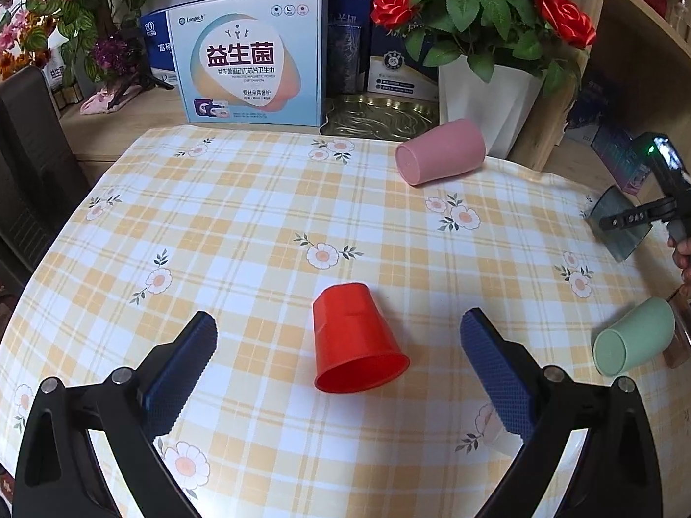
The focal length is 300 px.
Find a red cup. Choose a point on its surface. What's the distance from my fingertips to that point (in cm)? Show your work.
Where the fingertips would meet: pixel (336, 303), depth ~ 13.1 cm
Red cup: pixel (356, 341), depth ~ 17.5 cm
Ahead = object depth - fingertip depth = 17.5 - 13.1 = 4.4 cm
Right of the fingertips ~ 1.2 cm
Down from the fingertips ~ 3.6 cm
Distance = sqrt(ahead**2 + right**2 + down**2) = sqrt(4.4**2 + 1.2**2 + 3.6**2) = 5.8 cm
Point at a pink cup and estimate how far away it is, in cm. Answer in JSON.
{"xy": [439, 152], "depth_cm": 34.0}
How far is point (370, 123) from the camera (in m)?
0.524
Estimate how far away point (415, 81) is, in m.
0.585
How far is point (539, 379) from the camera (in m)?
0.062
